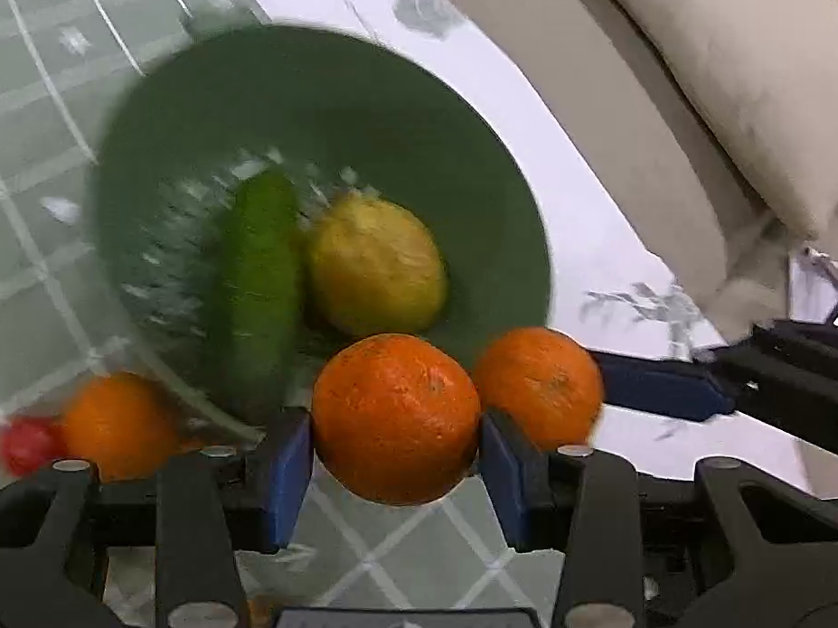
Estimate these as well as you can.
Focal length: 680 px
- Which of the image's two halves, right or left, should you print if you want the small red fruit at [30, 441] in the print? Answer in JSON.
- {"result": "left"}
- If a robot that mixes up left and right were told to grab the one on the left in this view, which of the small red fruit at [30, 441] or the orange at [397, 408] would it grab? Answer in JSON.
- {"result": "the orange"}
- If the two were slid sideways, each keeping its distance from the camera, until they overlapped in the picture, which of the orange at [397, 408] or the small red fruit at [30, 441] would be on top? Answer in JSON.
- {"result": "the orange"}
